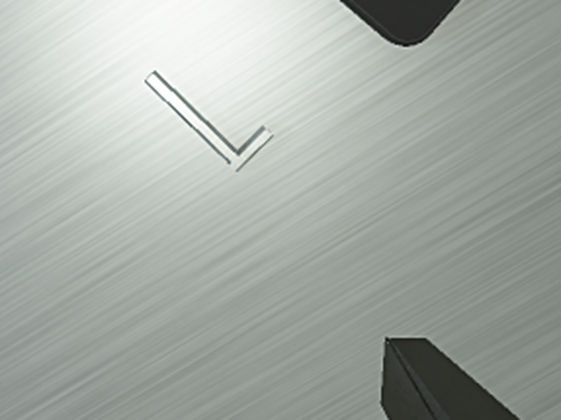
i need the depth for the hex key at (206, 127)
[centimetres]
27.7 centimetres

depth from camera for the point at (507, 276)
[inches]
12.3 inches

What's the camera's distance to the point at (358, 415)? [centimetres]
31.9 centimetres

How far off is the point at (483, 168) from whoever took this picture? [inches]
11.8 inches

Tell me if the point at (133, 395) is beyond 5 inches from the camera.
yes

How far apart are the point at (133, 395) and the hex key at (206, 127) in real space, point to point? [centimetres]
10.5 centimetres

